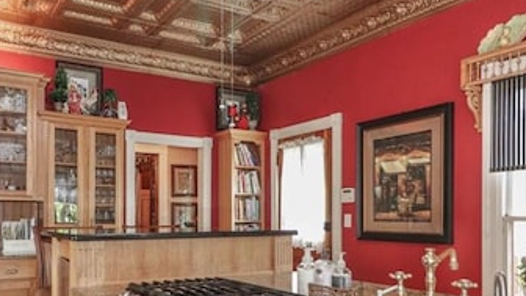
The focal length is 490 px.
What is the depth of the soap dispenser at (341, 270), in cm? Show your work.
Endpoints: (342, 252), (342, 289)
Actual span ≈ 15.0 cm
Span in pixels = 289 - 252 = 37 px
Distance from the camera = focal length · actual span / span in pixels = 490 · 15.0 / 37 = 198.6 cm
